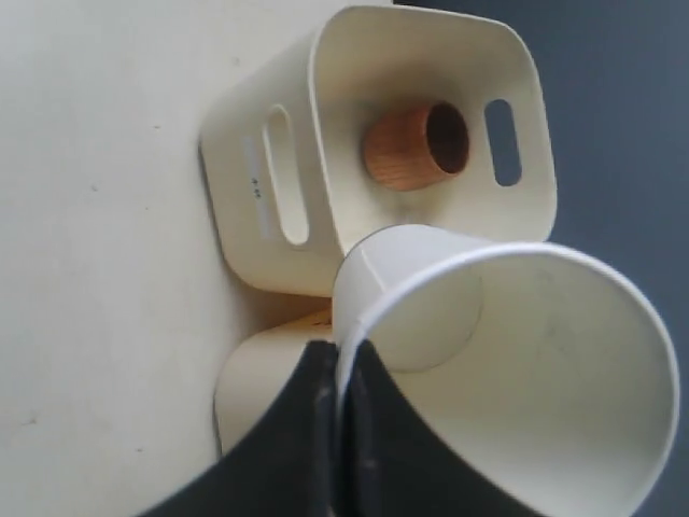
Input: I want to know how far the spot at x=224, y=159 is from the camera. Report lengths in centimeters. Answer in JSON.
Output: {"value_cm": 35}
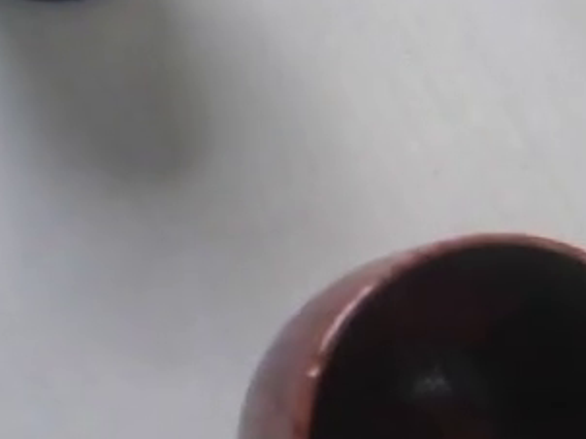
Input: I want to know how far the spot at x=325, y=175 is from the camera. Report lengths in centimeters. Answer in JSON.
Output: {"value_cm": 22}
